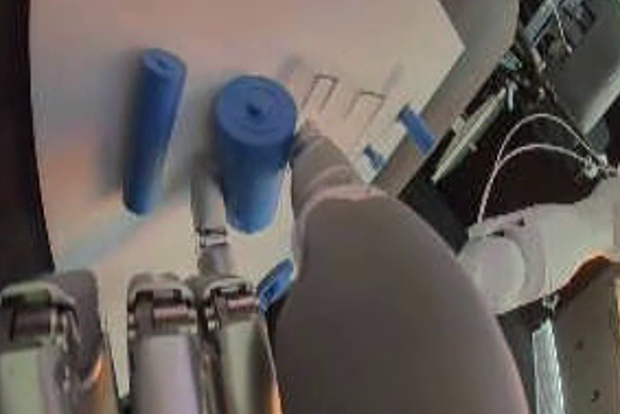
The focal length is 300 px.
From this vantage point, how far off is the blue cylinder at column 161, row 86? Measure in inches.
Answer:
Approximately 3.0 inches.
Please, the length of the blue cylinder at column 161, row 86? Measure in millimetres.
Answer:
Approximately 48 millimetres.
